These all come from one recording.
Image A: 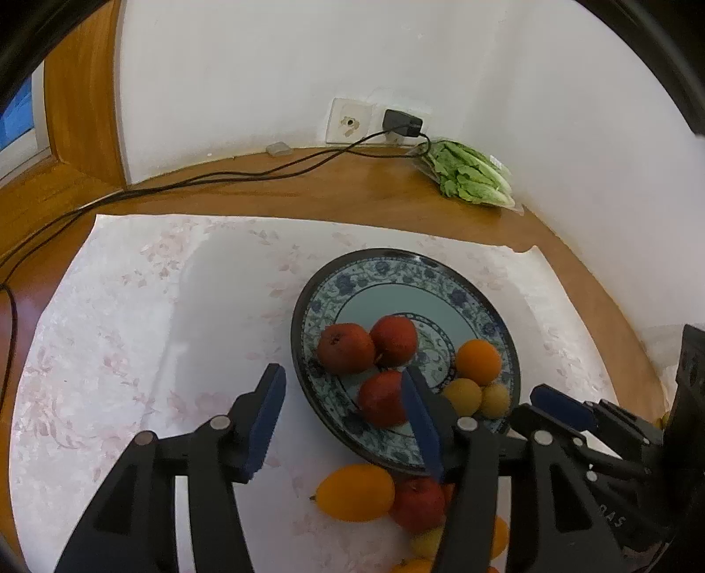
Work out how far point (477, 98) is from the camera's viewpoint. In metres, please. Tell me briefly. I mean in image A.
Looks like 0.478 meters.
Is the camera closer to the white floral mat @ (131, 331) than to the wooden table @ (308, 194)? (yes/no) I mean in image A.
Yes.
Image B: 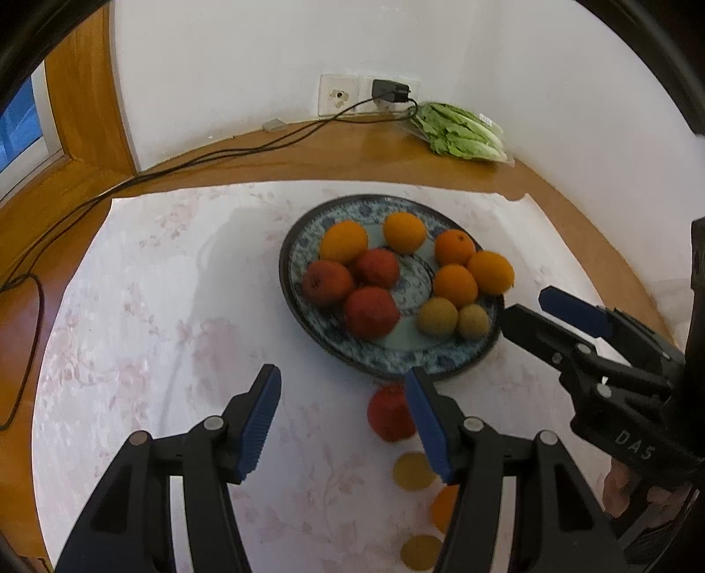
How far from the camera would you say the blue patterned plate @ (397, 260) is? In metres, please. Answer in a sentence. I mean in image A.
It's about 0.222 meters away.
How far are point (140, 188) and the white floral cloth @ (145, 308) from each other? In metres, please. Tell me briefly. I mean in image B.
~0.226 meters
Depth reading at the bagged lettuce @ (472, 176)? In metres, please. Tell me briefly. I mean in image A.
0.383 meters from the camera.
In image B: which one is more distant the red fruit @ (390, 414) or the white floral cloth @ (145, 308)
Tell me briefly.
The white floral cloth, by depth.
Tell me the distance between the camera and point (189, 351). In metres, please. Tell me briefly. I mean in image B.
0.155 meters from the camera.
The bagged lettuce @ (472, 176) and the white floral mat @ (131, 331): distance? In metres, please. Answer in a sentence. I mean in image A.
They're about 0.493 meters apart.
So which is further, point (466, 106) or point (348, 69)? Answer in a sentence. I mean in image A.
The farther one is point (466, 106).
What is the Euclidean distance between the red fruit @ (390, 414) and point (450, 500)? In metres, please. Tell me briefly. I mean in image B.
0.062 meters or so.
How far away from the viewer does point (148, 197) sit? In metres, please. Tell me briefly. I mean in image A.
Roughly 0.249 meters.
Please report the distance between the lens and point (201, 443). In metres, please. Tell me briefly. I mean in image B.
Depth: 0.064 meters.
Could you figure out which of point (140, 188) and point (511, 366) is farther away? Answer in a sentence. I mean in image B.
Point (140, 188) is further away.
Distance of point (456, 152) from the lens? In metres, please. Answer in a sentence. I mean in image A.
I'd say 0.390 meters.
